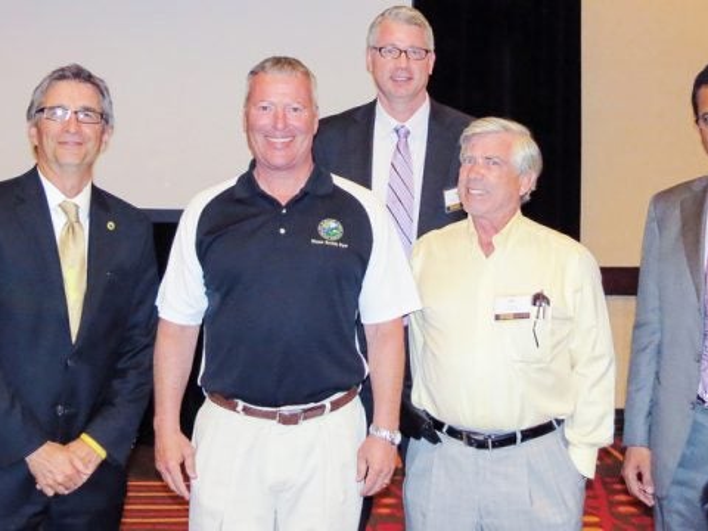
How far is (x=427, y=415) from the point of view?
265 cm

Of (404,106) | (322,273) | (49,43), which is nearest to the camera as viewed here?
(322,273)

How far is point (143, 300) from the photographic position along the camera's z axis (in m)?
2.71

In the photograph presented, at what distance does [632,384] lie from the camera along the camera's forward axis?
288 cm

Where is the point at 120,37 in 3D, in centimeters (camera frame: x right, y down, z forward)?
(-137, -134, 569)

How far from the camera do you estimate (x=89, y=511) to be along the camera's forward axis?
254cm

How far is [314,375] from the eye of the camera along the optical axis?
2467 mm

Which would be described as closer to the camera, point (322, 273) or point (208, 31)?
point (322, 273)

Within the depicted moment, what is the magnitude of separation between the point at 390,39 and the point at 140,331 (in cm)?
123

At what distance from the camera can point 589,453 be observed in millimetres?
2604

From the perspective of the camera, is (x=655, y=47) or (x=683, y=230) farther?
(x=655, y=47)

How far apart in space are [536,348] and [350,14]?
12.0 feet

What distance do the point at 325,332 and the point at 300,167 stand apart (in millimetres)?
438

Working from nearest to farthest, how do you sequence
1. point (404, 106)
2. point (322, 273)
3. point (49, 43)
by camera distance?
point (322, 273) < point (404, 106) < point (49, 43)

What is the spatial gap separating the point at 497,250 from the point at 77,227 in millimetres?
1117

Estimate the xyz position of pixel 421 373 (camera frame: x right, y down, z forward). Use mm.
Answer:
(182, 296, 2694)

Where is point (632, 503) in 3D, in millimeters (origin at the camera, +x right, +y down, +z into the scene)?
(1359, 1167, 4903)

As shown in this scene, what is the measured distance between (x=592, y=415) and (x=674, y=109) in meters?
4.41

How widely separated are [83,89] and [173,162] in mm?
3212

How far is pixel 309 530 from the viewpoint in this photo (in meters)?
2.47

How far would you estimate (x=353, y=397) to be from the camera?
2.58m

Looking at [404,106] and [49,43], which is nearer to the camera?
[404,106]

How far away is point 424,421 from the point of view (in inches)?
104
